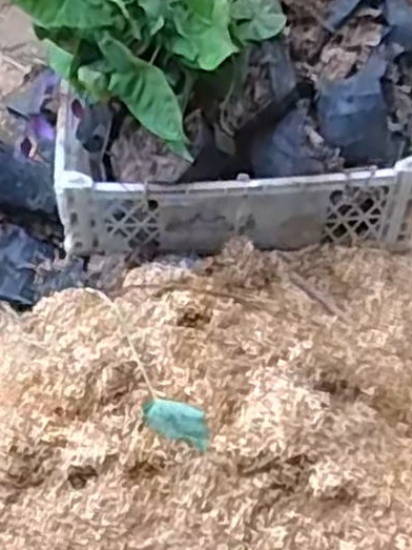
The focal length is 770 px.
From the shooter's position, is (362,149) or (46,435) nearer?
(46,435)

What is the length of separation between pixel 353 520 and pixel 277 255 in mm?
325

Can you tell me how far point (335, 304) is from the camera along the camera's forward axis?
0.86 metres

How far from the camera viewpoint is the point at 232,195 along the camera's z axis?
2.681ft

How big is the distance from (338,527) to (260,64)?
45.6 cm

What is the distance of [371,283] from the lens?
0.88m

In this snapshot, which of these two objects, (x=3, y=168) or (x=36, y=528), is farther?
(x=3, y=168)

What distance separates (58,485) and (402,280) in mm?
451

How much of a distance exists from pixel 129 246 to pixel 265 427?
1.012 ft

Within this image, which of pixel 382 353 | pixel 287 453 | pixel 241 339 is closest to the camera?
pixel 287 453

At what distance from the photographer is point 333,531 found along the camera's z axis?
65.3 centimetres

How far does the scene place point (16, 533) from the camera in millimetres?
678

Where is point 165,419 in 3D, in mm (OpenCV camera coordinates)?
(-35, 124, 657)

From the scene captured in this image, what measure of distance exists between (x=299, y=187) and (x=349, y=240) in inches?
4.18

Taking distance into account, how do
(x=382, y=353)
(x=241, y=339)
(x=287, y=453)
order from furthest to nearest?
(x=382, y=353) → (x=241, y=339) → (x=287, y=453)

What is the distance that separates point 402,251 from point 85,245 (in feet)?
1.19

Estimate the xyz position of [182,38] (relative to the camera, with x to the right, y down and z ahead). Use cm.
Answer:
(-2.4, -22.5, 76.5)

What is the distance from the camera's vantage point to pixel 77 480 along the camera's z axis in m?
0.66

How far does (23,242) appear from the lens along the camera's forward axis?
0.89m

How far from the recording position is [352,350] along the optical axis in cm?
79.3

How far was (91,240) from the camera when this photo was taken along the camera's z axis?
0.87m

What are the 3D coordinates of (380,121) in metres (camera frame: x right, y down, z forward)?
(0.174, -0.152, 0.805)

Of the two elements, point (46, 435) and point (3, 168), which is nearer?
point (46, 435)
